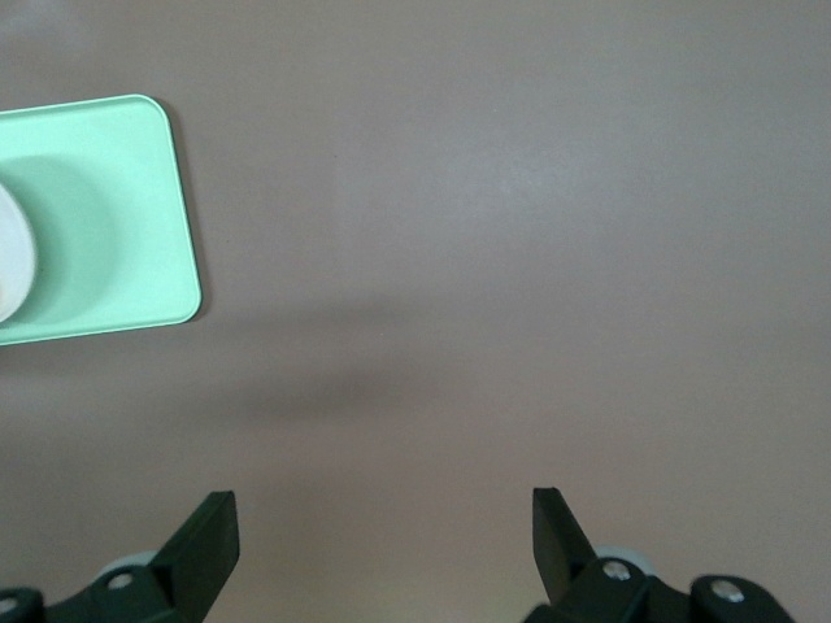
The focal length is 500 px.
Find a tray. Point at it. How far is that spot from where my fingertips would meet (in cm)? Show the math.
Where the fingertips would meet: at (385, 496), depth ~ 16.4 cm
Tray: at (87, 168), depth ~ 58.4 cm
Ahead = object depth - fingertip depth = 58.4 - 16.4 = 42.0 cm
Right of the fingertips ~ -37.7 cm
Down from the fingertips ~ -23.1 cm
Total distance = sqrt(ahead**2 + right**2 + down**2) = sqrt(42.0**2 + (-37.7)**2 + (-23.1)**2) = 61.0 cm
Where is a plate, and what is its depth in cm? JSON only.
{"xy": [18, 258], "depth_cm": 59.9}
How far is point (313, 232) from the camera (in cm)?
59.2
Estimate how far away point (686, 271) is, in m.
0.59
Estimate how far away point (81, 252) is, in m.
0.60
